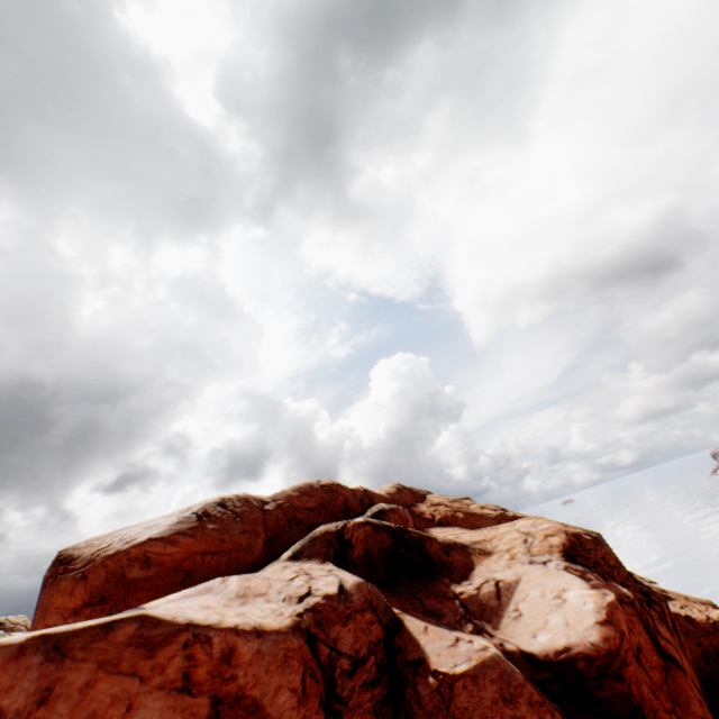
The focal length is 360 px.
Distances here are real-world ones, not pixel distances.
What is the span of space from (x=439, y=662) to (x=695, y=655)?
18769 mm

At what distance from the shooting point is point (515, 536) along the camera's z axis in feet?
79.9

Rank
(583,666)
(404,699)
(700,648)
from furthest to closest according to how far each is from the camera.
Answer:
(700,648) → (583,666) → (404,699)

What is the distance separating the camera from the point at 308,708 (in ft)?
38.3

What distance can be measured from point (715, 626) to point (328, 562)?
81.2 feet

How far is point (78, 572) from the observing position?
19.6 m

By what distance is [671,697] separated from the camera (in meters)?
14.7

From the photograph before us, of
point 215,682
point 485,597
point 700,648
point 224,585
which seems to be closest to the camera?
point 215,682

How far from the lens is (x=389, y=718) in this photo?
1285cm

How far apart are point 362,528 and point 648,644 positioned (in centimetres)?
1419

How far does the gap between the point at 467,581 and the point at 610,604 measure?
21.8 feet

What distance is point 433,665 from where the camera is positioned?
13.4 m

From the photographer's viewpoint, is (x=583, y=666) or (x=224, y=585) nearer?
(x=583, y=666)

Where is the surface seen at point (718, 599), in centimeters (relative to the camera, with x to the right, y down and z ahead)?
(6231, 4164, 6241)

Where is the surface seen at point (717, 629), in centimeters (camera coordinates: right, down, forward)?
(2215, 1672, 2225)

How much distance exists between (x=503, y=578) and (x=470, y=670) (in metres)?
7.71

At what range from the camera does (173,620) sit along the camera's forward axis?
450 inches

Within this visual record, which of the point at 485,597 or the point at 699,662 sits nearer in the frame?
the point at 485,597

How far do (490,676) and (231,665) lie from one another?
8860 millimetres

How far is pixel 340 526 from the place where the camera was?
2139 cm

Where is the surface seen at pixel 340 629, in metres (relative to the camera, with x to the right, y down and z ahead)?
(-0.74, 10.82, 14.40)

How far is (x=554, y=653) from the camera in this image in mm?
14422

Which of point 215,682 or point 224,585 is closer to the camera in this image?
point 215,682
